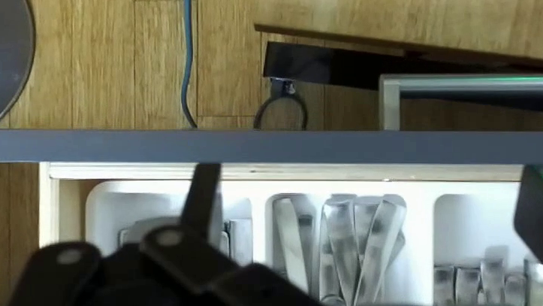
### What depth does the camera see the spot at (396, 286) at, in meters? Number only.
0.415

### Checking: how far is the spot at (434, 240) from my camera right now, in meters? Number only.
0.416

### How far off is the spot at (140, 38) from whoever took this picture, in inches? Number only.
43.6

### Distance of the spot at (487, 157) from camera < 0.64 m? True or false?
True

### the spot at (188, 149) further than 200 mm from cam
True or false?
True

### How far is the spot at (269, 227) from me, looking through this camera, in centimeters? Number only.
39.9

